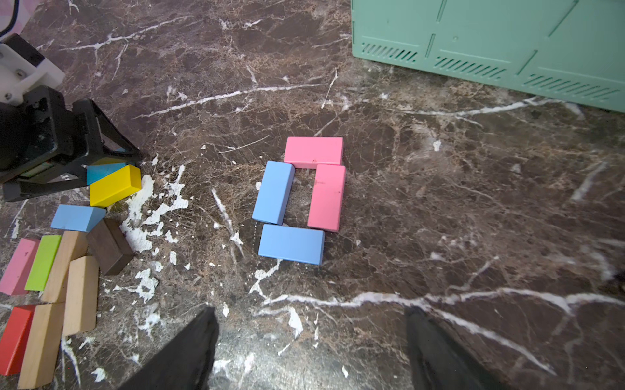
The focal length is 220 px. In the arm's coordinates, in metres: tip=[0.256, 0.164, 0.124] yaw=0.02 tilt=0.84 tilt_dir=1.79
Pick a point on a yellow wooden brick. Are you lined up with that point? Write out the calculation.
Yellow wooden brick: pixel (114, 186)
Spot straight below the gripper: (337, 300)
Gap right in the image ≈ -0.271 m
Gap up in the image ≈ 0.116 m
Image right, in the arm's axes = (cos(yaw), sin(yaw)) = (cos(0.02), sin(0.02)) = (1.000, 0.020)
Image up, in the arm's axes = (-sin(yaw), cos(yaw)) = (-0.020, 1.000)
Move = gap right × image right + gap up × image up = -0.271 × (1.000, 0.020) + 0.116 × (-0.020, 1.000) = (-0.273, 0.111) m
Target = tip + move = (0.256, 0.164) + (-0.273, 0.111) = (-0.017, 0.275) m
Distance to move = √((-0.273)² + 0.111²) = 0.295 m
Lined up (within 0.02 m)? 0.295 ≥ 0.02, so no
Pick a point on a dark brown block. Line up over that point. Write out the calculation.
Dark brown block: pixel (109, 244)
Spot straight below the gripper: (337, 300)
Gap right in the image ≈ -0.256 m
Gap up in the image ≈ 0.049 m
Image right, in the arm's axes = (cos(yaw), sin(yaw)) = (cos(0.02), sin(0.02)) = (1.000, 0.020)
Image up, in the arm's axes = (-sin(yaw), cos(yaw)) = (-0.020, 1.000)
Move = gap right × image right + gap up × image up = -0.256 × (1.000, 0.020) + 0.049 × (-0.020, 1.000) = (-0.257, 0.044) m
Target = tip + move = (0.256, 0.164) + (-0.257, 0.044) = (-0.001, 0.208) m
Distance to move = √((-0.257)² + 0.044²) = 0.261 m
Lined up to begin with (within 0.02 m)? 0.261 ≥ 0.02, so no
